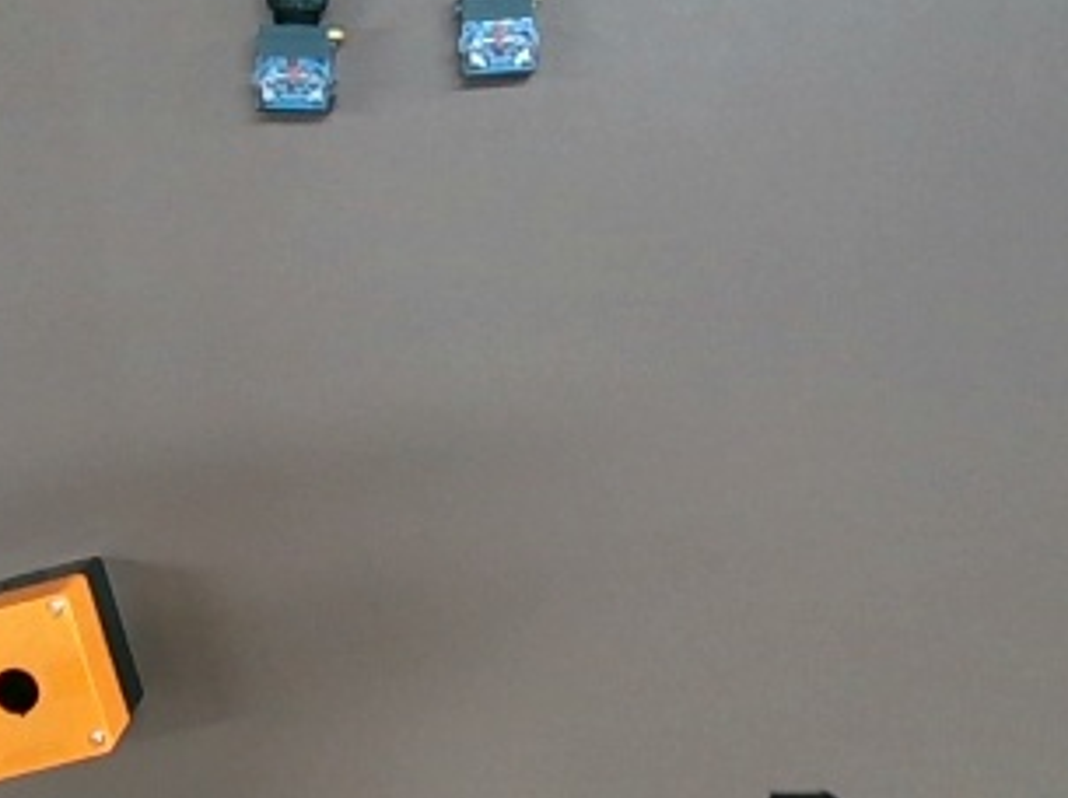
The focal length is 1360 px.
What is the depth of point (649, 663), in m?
0.679
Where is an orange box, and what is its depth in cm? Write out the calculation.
Position in the image: (36, 680)
Edges: (5, 583), (59, 764)
Span in pixels = sqrt((59 - 5)^2 + (764 - 583)^2) = 189 px
Physical span ≈ 8.7 cm
Depth = focal length * physical span / span in pixels = 1360 * 8.7 / 189 = 62.6 cm
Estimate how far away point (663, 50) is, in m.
0.645
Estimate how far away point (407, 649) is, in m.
0.679
